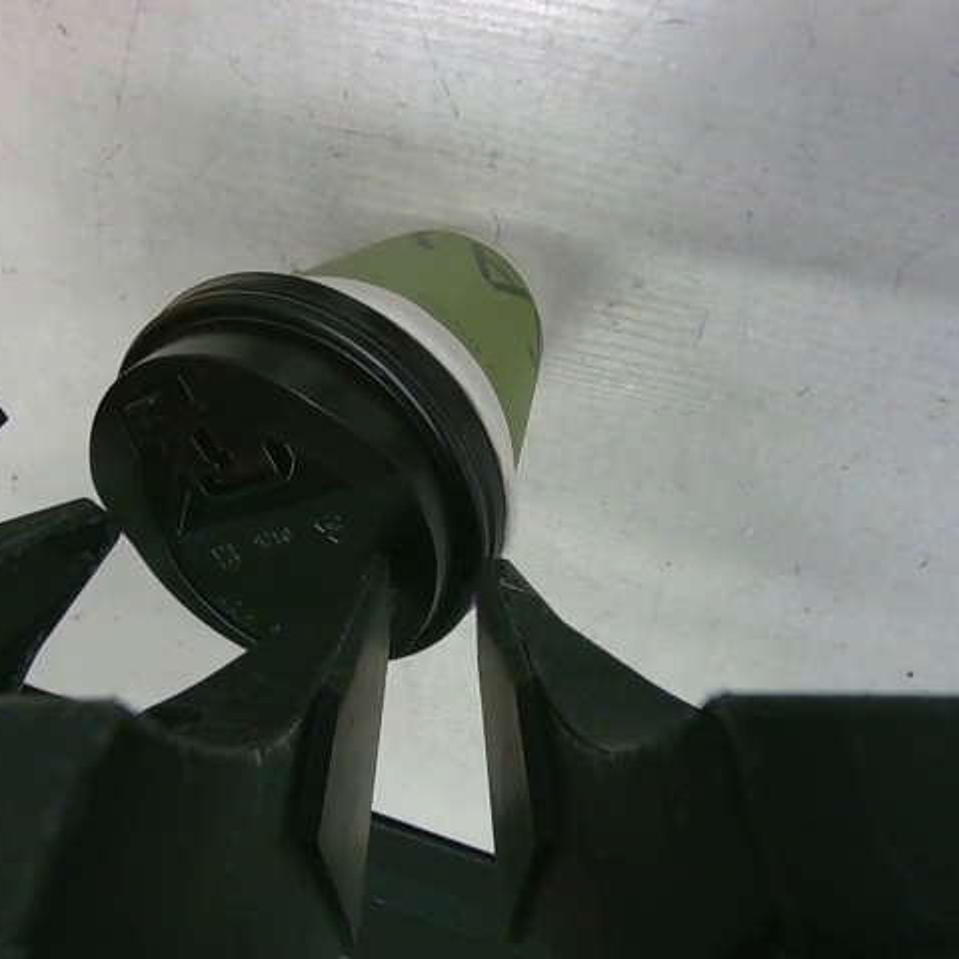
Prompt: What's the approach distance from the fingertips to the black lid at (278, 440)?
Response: 1.4 cm.

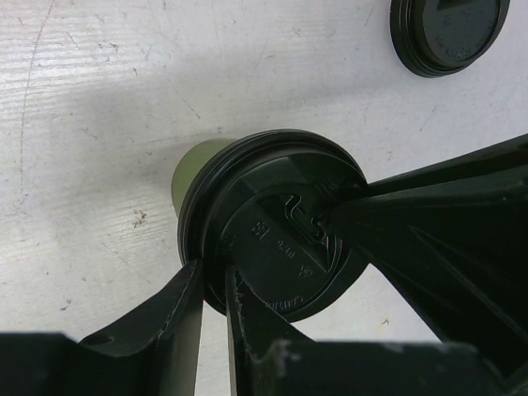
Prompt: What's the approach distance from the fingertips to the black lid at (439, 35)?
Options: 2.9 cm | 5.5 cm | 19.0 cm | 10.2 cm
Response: 19.0 cm

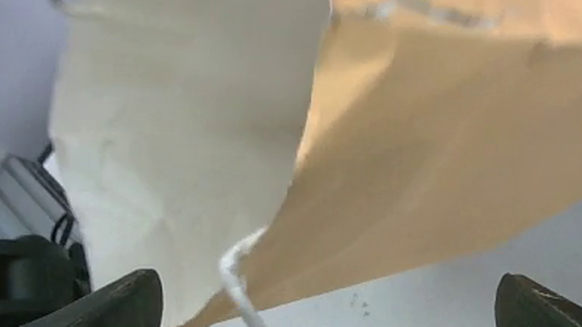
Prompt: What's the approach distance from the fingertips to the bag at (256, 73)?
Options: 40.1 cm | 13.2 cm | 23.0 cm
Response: 13.2 cm

